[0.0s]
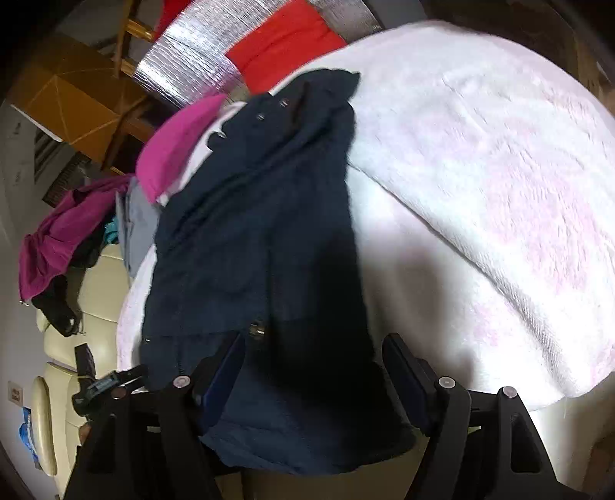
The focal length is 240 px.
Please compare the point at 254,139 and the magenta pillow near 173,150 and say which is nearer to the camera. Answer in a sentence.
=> Comparing how far the point at 254,139 and the magenta pillow near 173,150 are from the camera, the nearer is the point at 254,139.
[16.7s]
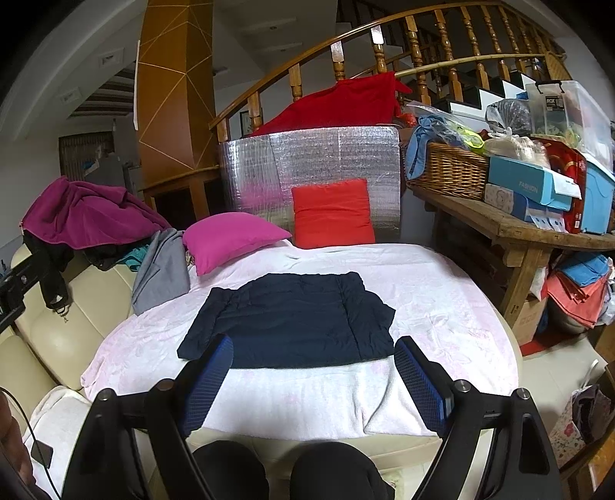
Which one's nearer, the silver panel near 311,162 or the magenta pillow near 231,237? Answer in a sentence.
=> Out of the silver panel near 311,162 and the magenta pillow near 231,237, closest to the camera is the magenta pillow.
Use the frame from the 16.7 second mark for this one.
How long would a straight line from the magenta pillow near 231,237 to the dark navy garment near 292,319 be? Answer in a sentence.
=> The 3D distance between the magenta pillow near 231,237 and the dark navy garment near 292,319 comes to 47 cm.
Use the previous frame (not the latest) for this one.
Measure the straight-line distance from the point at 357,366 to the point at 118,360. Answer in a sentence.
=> The vector from the point at 357,366 to the point at 118,360 has a length of 86 cm.
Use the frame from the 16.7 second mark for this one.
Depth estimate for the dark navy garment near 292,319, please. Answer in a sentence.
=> The dark navy garment near 292,319 has a depth from the camera of 56 cm.
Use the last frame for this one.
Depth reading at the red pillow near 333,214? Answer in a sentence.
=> In camera coordinates, the red pillow near 333,214 has a depth of 115 cm.
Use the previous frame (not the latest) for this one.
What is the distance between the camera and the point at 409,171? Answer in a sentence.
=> Measured from the camera, the point at 409,171 is 16 cm away.
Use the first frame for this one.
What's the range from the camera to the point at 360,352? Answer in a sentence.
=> From where the picture was taken, the point at 360,352 is about 13 cm away.
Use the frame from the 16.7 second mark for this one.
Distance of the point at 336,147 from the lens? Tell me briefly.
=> The depth at the point at 336,147 is 112 cm.
